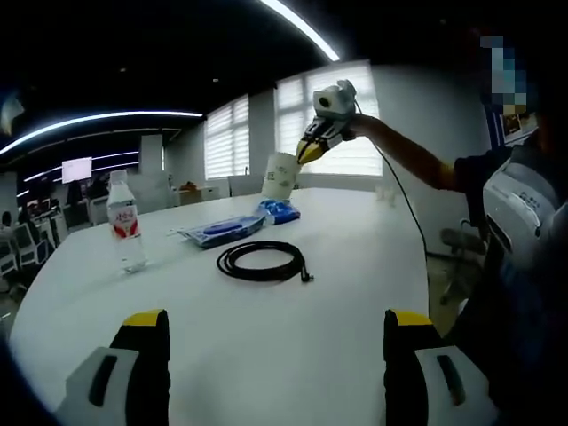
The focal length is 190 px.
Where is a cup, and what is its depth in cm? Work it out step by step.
Location: (282, 168)
Edge pixels: (275, 199), (287, 153)
Size in the image = √((287 - 275)² + (199 - 153)²) = 48 px
Real size ≈ 8.6 cm
Depth = focal length × real size / size in the image = 190 × 8.6 / 48 = 34.0 cm
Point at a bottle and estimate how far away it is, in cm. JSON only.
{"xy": [121, 204], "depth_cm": 21.6}
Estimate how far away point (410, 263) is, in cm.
26.6
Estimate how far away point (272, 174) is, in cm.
33.0
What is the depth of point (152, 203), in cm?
100.3
